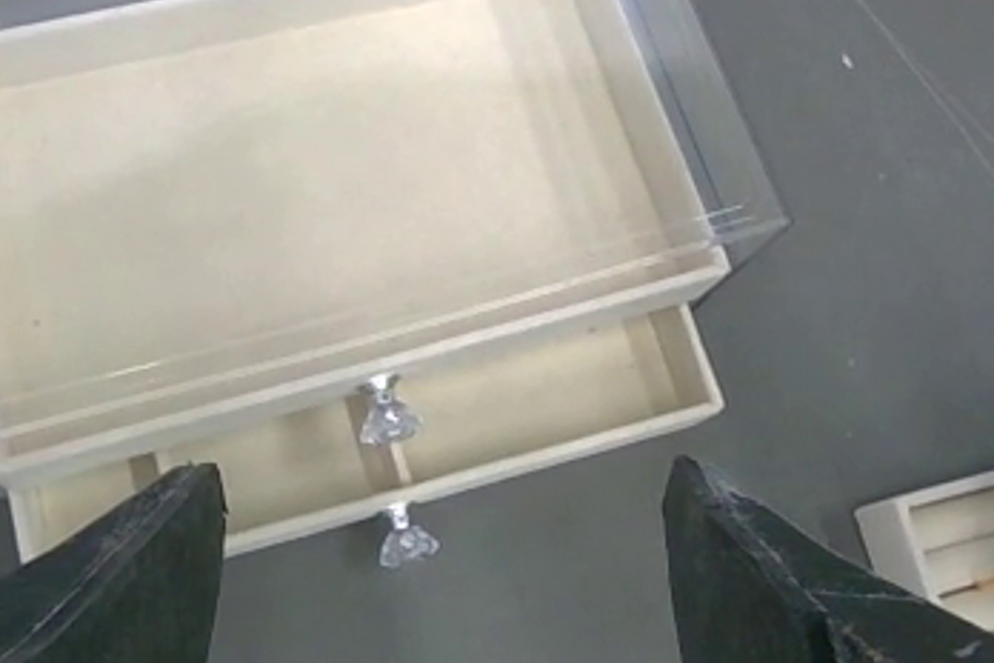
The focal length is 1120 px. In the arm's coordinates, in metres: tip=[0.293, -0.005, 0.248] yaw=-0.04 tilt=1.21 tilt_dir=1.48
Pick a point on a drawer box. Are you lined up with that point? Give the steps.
Drawer box: pixel (572, 395)
Going straight down, the gripper lands at: (361, 638)
Gap right in the picture: about 0.071 m
Gap up in the picture: about 0.082 m
Picture right, in the arm's axes = (cos(yaw), sin(yaw)) = (cos(-0.04), sin(-0.04)) = (0.999, -0.040)
Picture up, in the arm's axes = (-sin(yaw), cos(yaw)) = (0.040, 0.999)
Move = gap right * picture right + gap up * picture up = 0.071 * (0.999, -0.040) + 0.082 * (0.040, 0.999) = (0.074, 0.079) m
Target = tip + move = (0.293, -0.005) + (0.074, 0.079) = (0.367, 0.074) m
Distance to move = sqrt(0.074^2 + 0.079^2) = 0.108 m
Lined up (within 0.02 m)? 0.108 >= 0.02, so no
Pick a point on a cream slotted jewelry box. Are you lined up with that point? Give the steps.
Cream slotted jewelry box: pixel (344, 195)
Going straight down, the gripper lands at: (361, 638)
Gap right in the picture: about -0.011 m
Gap up in the picture: about 0.135 m
Picture right, in the arm's axes = (cos(yaw), sin(yaw)) = (cos(-0.04), sin(-0.04)) = (0.999, -0.040)
Picture up, in the arm's axes = (-sin(yaw), cos(yaw)) = (0.040, 0.999)
Move = gap right * picture right + gap up * picture up = -0.011 * (0.999, -0.040) + 0.135 * (0.040, 0.999) = (-0.006, 0.135) m
Target = tip + move = (0.293, -0.005) + (-0.006, 0.135) = (0.287, 0.130) m
Distance to move = sqrt((-0.006)^2 + 0.135^2) = 0.135 m
Lined up (within 0.02 m)? 0.135 >= 0.02, so no
